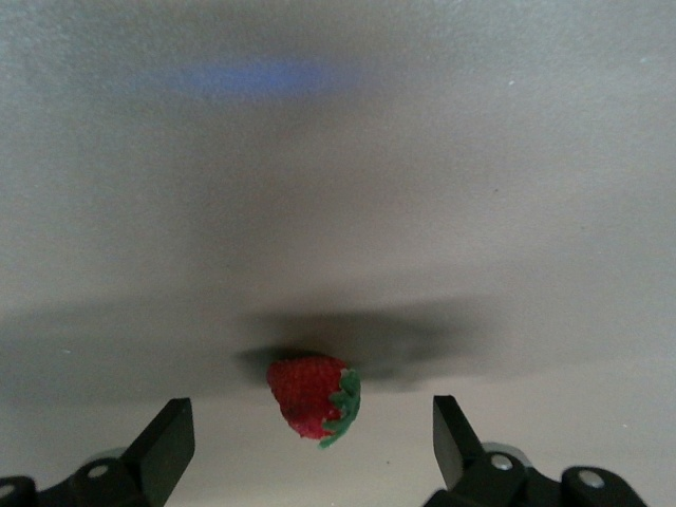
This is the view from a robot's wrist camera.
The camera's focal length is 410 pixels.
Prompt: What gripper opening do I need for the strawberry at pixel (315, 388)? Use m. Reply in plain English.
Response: The real width of the strawberry at pixel (315, 388) is roughly 0.030 metres.

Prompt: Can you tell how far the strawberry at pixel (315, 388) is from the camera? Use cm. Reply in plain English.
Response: In this image, the depth of the strawberry at pixel (315, 388) is roughly 14.2 centimetres.

